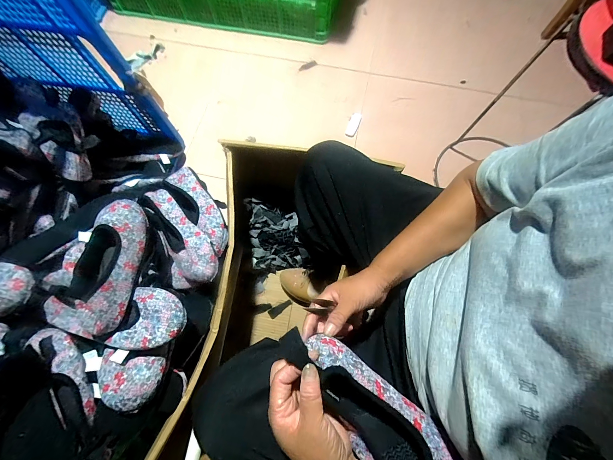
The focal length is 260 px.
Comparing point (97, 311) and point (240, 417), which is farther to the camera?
point (97, 311)

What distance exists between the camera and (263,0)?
1.129m

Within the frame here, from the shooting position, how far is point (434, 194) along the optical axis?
0.486m

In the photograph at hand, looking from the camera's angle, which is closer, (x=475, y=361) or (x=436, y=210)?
(x=475, y=361)

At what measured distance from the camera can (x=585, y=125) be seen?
0.240 meters

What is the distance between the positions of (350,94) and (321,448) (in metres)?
1.112

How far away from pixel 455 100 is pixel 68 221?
1357mm

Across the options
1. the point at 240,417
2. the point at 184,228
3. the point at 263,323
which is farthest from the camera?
the point at 263,323

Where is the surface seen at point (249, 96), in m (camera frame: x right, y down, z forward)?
(-0.277, -0.650, 1.295)

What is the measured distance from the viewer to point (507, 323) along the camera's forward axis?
0.247 metres

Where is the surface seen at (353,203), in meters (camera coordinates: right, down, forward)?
(0.087, -0.049, 0.490)

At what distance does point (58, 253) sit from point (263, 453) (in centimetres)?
53.7

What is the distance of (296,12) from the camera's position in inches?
44.89

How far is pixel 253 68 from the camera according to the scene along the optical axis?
1.196m

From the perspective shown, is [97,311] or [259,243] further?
[259,243]

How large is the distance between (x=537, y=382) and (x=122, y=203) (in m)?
0.663

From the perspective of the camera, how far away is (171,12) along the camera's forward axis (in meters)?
1.313

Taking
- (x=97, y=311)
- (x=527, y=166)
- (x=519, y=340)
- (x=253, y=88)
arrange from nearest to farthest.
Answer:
(x=519, y=340), (x=527, y=166), (x=97, y=311), (x=253, y=88)

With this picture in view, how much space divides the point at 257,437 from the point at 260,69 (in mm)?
1302

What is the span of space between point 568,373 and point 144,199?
698 millimetres

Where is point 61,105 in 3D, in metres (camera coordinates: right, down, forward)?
(-0.701, -0.355, 0.757)

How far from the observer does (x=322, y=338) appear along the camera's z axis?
34.5 cm

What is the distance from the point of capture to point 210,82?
1.270 meters
